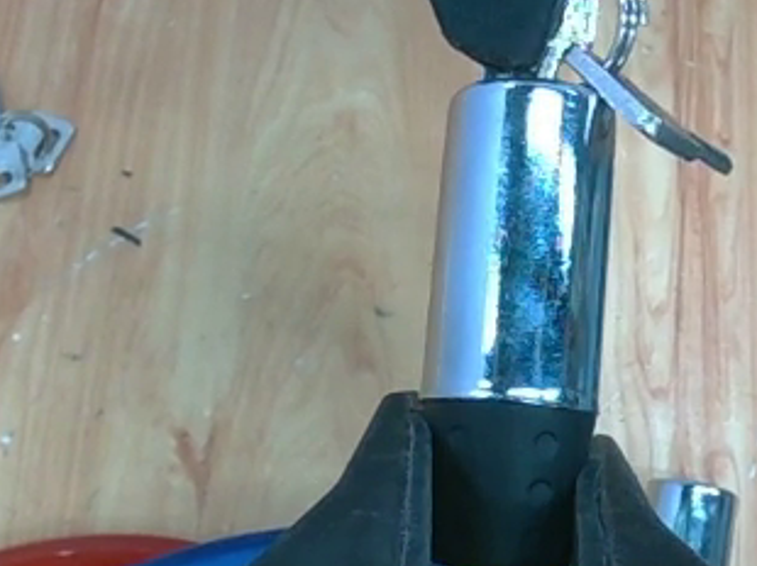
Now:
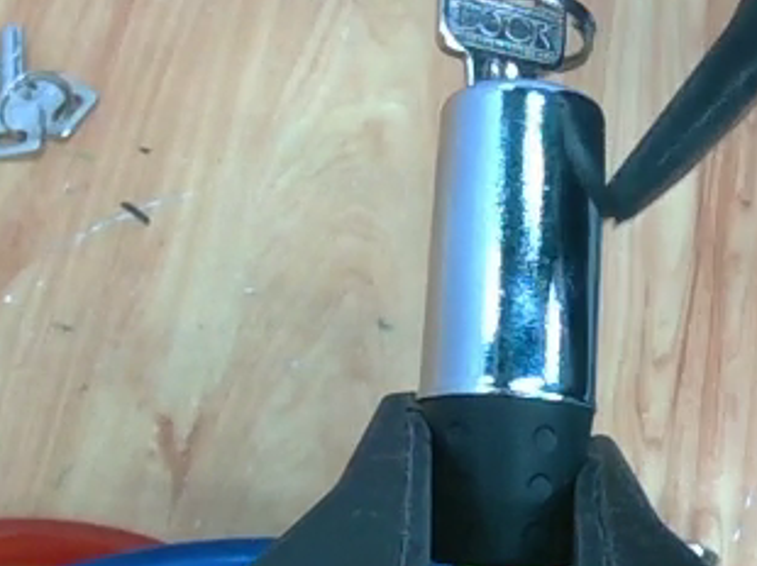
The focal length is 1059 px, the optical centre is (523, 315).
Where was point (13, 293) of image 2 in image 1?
[21, 331]
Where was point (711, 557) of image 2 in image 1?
[726, 508]
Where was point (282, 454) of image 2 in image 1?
[297, 451]
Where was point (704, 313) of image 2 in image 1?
[696, 257]
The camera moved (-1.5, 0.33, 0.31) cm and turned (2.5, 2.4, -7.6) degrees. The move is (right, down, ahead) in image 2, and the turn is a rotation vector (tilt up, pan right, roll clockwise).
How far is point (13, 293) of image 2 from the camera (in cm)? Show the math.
In image 1: (21, 331)
Lens distortion: small
With the camera's turn undone = (21, 331) rotated by (-2.5, -2.4, 7.6) degrees = (-35, 307)
Disparity in x = -35 - 13 = -48 px
Pixels from centre = -35 - 523 = -558 px
Depth = (focal length · move right - pixels from centre · move ahead) / disparity = (1059 · (-1.5) - (-558) · 0.31) / (-48) = (-1588.5 - (-172.98)) / (-48) = -1415.52 / (-48) = 29.5 cm
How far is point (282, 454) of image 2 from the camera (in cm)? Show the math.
In image 1: (297, 451)
Lens distortion: small
With the camera's turn undone = (297, 451) rotated by (-2.5, -2.4, 7.6) degrees = (229, 465)
Disparity in x = 229 - 282 = -53 px
Pixels from centre = 229 - 523 = -294 px
Depth = (focal length · move right - pixels from centre · move ahead) / disparity = (1059 · (-1.5) - (-294) · 0.31) / (-53) = (-1588.5 - (-91.14)) / (-53) = -1497.36 / (-53) = 28.3 cm
